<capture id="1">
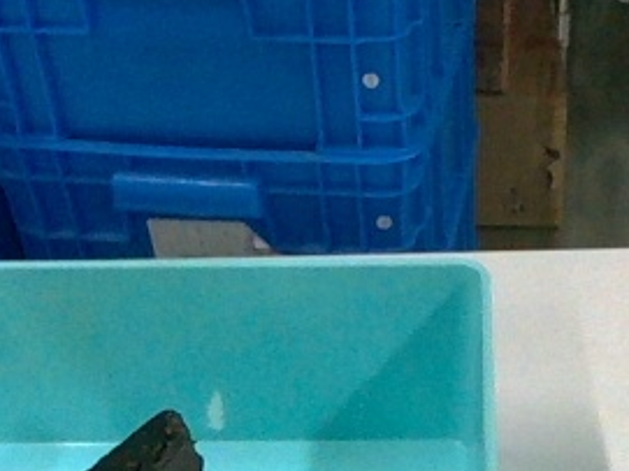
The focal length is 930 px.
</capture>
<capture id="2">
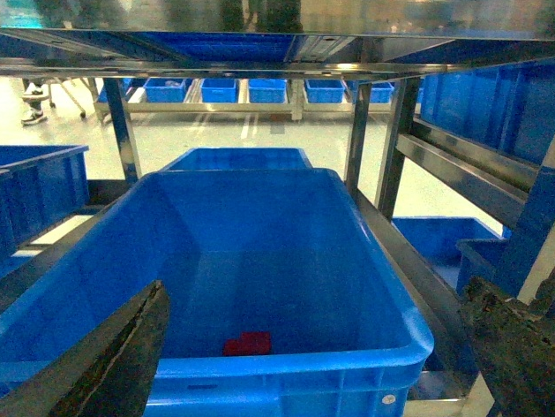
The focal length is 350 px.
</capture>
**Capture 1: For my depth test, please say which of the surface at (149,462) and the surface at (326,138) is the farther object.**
surface at (326,138)

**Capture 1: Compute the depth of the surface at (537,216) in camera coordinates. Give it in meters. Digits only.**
1.115

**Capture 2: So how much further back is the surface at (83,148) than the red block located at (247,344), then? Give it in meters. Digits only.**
0.598

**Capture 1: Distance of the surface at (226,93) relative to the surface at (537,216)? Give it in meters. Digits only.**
0.576

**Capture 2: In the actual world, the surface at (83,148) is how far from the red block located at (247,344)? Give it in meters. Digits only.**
0.862

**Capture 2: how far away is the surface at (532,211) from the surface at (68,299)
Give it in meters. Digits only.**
0.437

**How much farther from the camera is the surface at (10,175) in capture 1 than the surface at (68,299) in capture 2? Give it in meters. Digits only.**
0.377

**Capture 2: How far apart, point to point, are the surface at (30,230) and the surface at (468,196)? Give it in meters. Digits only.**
0.940

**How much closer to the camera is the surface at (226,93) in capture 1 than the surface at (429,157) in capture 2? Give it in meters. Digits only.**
0.151

